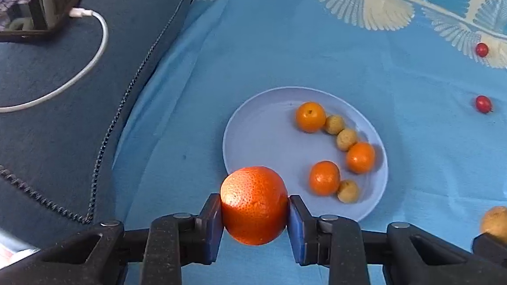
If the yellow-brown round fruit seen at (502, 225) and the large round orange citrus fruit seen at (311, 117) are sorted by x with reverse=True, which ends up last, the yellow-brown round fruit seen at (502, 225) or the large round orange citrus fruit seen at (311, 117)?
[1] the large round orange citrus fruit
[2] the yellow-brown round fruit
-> 1
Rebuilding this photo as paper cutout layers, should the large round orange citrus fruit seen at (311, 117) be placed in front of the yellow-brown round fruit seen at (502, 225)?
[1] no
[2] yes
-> 1
